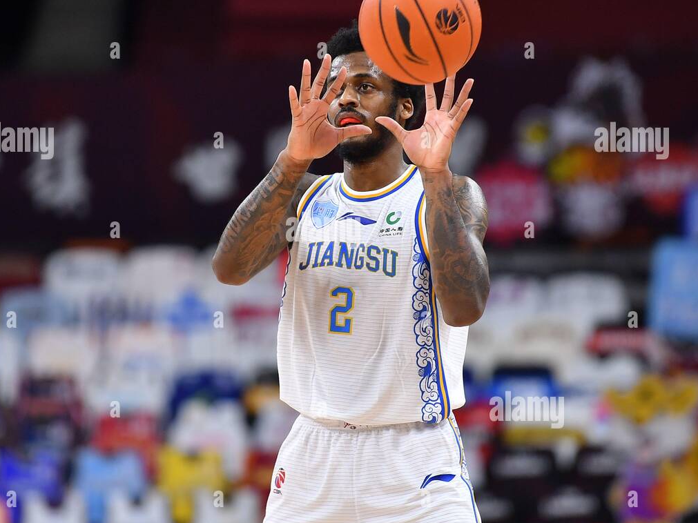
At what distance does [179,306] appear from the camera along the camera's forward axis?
6982 mm

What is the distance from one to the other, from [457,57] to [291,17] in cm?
370

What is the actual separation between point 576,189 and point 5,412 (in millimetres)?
3659

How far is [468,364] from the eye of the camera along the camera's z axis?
6.91 m

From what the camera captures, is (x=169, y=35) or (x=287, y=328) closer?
(x=287, y=328)

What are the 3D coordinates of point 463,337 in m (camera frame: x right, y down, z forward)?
(0.36, 0.24, 3.65)

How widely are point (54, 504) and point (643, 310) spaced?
367 centimetres

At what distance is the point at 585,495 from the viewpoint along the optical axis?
677cm

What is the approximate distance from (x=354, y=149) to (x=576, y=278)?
362cm

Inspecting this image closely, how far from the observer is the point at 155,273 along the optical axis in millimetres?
7010

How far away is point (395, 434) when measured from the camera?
343 centimetres

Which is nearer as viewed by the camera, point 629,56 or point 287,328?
point 287,328

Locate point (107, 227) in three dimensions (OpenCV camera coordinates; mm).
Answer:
(-1473, -208, 7016)

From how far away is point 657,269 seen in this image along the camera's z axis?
697 centimetres

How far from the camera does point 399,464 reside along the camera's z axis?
338 cm

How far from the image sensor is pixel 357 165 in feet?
12.0

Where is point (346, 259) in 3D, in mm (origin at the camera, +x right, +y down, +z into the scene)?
(-9, -7, 3524)

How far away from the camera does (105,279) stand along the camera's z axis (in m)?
6.98

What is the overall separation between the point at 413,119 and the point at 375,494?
124 cm

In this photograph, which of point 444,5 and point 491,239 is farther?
point 491,239

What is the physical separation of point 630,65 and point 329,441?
4.38 meters
